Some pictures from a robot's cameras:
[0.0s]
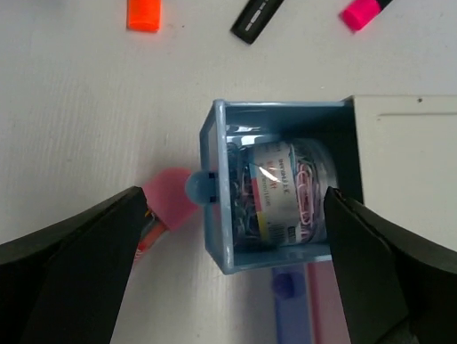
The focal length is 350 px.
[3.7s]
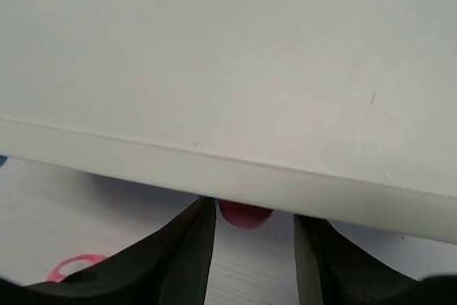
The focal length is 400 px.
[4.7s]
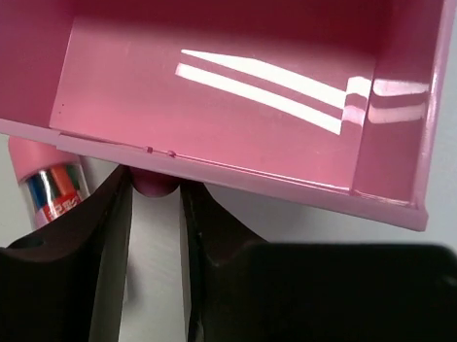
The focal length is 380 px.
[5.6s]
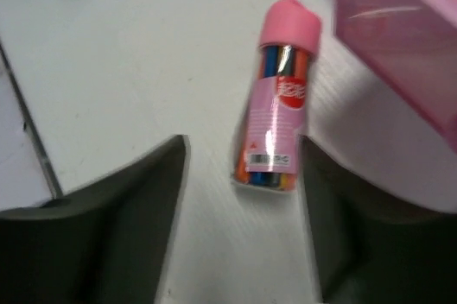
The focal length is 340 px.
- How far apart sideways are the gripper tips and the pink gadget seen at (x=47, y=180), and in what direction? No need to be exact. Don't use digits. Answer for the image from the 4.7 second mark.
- Left seven centimetres
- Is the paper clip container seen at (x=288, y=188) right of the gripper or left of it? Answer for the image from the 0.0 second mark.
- Right
